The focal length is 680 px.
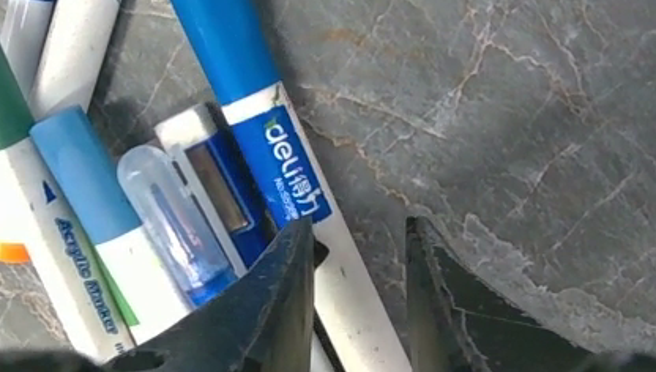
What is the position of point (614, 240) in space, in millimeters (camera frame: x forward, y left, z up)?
(161, -69, -13)

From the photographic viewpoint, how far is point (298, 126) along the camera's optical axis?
0.156 m

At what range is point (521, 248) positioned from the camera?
165 millimetres

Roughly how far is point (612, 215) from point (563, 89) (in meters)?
0.033

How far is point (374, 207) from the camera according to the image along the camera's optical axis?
16.6 cm

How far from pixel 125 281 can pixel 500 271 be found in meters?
0.089

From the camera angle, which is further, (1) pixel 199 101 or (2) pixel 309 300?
(1) pixel 199 101

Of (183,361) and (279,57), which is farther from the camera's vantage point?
(279,57)

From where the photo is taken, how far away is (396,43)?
0.507 feet

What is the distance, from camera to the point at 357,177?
0.540 ft

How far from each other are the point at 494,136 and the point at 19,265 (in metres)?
0.126

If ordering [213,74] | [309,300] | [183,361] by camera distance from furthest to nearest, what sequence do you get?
[213,74], [309,300], [183,361]

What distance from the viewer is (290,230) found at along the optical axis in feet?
0.442

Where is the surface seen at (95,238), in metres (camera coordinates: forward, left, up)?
(0.156, 0.052, -0.012)

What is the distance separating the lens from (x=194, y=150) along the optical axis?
0.517 feet

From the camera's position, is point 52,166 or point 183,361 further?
point 52,166

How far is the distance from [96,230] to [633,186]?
124mm

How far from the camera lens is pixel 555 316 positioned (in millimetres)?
169

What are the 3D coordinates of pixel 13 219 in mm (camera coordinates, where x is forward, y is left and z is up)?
(159, 71, -7)

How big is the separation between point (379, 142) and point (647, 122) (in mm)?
62

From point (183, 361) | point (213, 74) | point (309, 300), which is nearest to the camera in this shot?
point (183, 361)

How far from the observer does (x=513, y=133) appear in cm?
15.7

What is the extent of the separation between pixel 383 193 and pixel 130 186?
58mm
